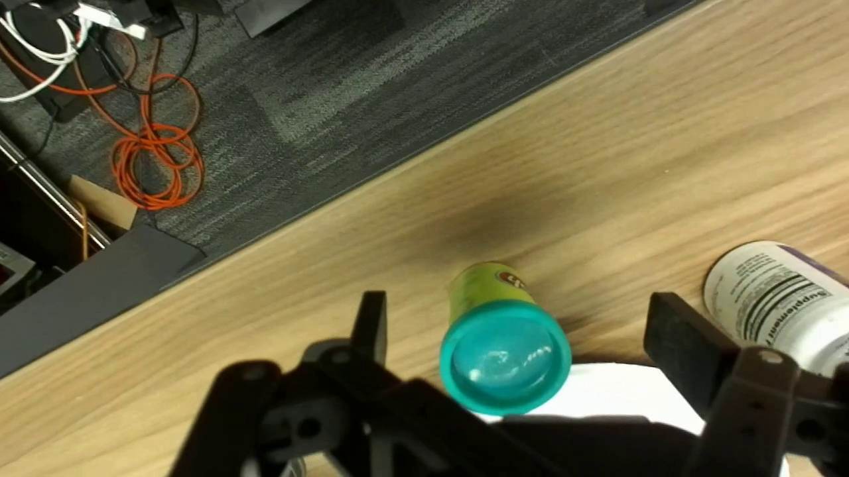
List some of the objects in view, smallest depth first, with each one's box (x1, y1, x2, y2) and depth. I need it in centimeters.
- white supplement bottle: [704, 241, 849, 377], 19.4 cm
- white cable: [0, 12, 92, 103], 118.4 cm
- orange cable: [88, 39, 204, 211], 127.0 cm
- brown cardboard piece: [67, 176, 137, 230], 133.1 cm

